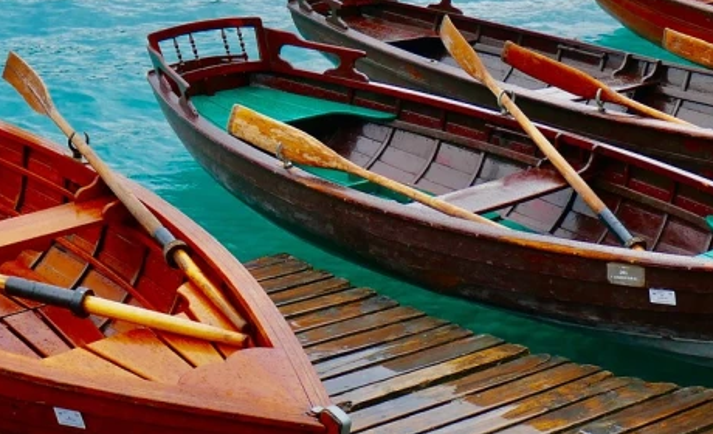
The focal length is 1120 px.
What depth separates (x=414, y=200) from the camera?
9200mm

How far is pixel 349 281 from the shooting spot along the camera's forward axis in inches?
376

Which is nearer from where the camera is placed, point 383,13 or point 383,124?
point 383,124

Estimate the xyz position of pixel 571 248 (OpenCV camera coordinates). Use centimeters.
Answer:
(143, 21, 762)

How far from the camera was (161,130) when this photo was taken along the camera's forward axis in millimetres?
14914

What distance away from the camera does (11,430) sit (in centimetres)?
594

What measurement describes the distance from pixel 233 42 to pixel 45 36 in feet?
10.6

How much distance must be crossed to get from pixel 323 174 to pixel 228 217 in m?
2.10

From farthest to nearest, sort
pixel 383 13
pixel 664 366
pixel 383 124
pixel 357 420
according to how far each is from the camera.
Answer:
pixel 383 13
pixel 383 124
pixel 664 366
pixel 357 420

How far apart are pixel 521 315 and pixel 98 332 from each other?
3163mm

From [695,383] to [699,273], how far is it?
5.14 ft

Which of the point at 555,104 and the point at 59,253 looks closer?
the point at 59,253

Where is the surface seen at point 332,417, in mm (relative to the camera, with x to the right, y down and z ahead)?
(-111, 922, 5147)

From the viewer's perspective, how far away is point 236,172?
9.82 metres

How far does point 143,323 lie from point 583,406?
3172mm

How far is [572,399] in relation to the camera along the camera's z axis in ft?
24.6

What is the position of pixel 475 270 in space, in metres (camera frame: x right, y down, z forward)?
(0.85, 0.39, 8.18)

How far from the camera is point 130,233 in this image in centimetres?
735

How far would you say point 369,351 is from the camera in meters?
7.94

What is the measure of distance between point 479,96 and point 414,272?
151 inches

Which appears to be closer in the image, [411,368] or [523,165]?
[411,368]

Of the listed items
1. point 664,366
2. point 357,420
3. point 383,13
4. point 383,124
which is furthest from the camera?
point 383,13

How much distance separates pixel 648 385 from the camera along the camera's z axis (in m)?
7.73
